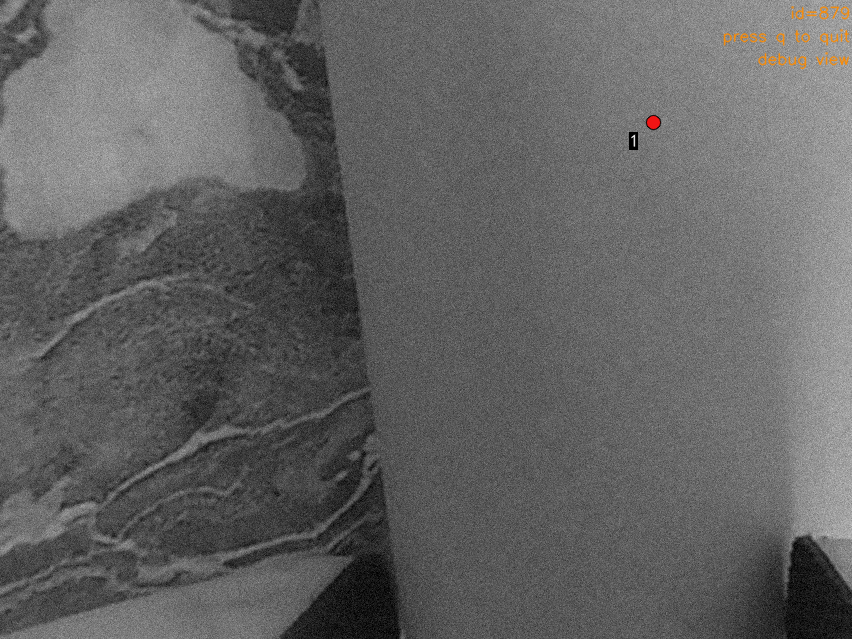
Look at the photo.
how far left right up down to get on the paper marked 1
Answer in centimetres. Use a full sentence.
To face the paper marked 1 head-on, the hand should translate 0.6 cm to the right and 4.4 cm up.
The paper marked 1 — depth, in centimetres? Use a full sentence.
The camera is separated from the paper marked 1 by 8.2 cm.
